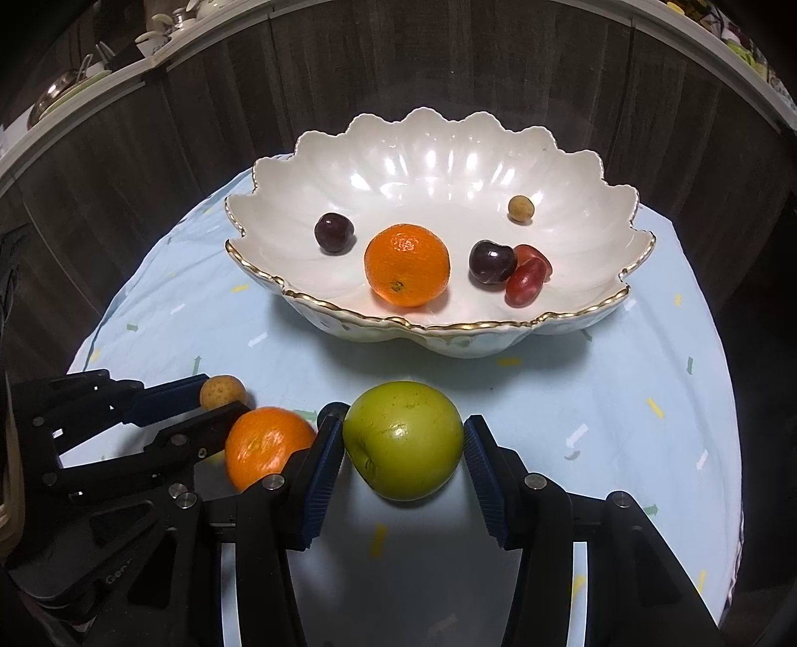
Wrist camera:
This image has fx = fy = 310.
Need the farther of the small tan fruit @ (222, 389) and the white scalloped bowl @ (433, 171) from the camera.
the white scalloped bowl
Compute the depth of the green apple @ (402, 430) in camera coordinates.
about 10.2cm
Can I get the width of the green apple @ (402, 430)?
about 4.4cm
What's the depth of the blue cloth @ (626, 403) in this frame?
about 13.9cm
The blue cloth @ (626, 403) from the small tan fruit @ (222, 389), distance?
about 21.7cm
